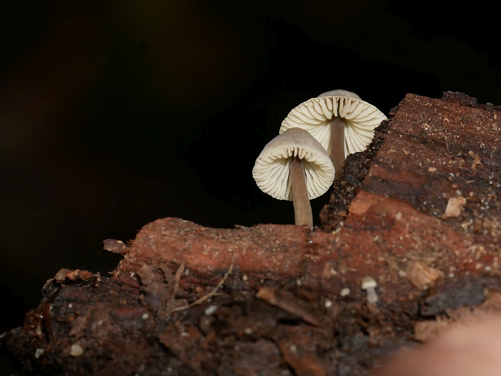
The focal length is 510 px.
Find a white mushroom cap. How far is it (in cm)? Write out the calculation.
Position in the image: (341, 108)
Edges: (288, 115), (386, 119)
Span in the image = √((386 − 288)² + (119 − 115)²) = 98 px
Actual span ≈ 1.7 cm
Depth = focal length × actual span / span in the image = 510 × 1.7 / 98 = 8.8 cm
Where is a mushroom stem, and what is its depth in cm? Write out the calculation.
Position in the image: (300, 193)
Edges: (294, 157), (309, 227)
Span in the image = √((309 − 294)² + (227 − 157)²) = 72 px
Actual span ≈ 1.2 cm
Depth = focal length × actual span / span in the image = 510 × 1.2 / 72 = 8.5 cm
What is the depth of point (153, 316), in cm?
6.2
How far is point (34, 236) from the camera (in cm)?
9.9
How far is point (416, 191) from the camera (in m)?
0.067
